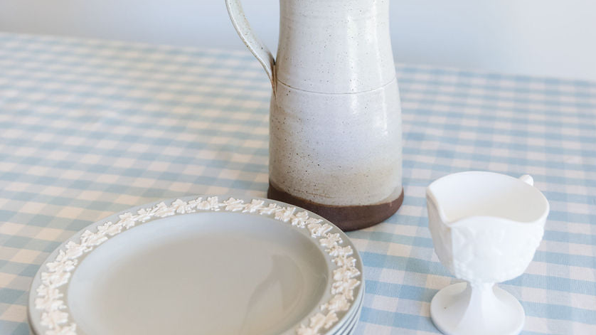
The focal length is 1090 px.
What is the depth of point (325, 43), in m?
0.812
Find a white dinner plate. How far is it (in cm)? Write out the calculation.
Location: (195, 291)
Opposite edges: (28, 314), (359, 271)
Size in the image = sqrt((359 - 28)**2 + (314 - 271)**2) = 334 px
Actual size ~ 23.1 cm
Depth = focal length * actual size / size in the image = 1090 * 23.1 / 334 = 75.4 cm
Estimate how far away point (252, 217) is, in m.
0.824
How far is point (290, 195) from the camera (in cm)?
86.1
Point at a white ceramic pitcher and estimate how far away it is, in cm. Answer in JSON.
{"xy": [331, 73], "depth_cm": 81.6}
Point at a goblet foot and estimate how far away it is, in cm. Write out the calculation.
Location: (476, 314)
Opposite edges: (429, 307), (525, 320)
Size in the image = sqrt((525 - 429)**2 + (320 - 307)**2) = 97 px
Actual size ~ 6.6 cm
Depth = focal length * actual size / size in the image = 1090 * 6.6 / 97 = 74.2 cm
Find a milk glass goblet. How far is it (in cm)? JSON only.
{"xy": [483, 250], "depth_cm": 70.7}
